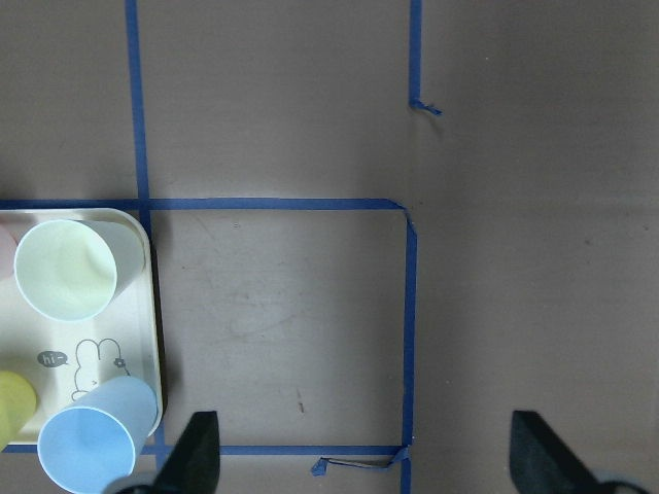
> how far is the cup at pixel 90,443 off the gripper centerline, left or right, in meters? Tell me briefly.
Approximately 0.230 m left.
> In the wrist cam, what up/down offset separates the end effector's pointing axis from the cup at pixel 90,443, in meters? Tell me briefly.
Move 0.145 m down.
> How far forward of the tool tip is the cup at pixel 90,443, along the tool axis, in meters? Tell me briefly.
I'd say 0.248 m.
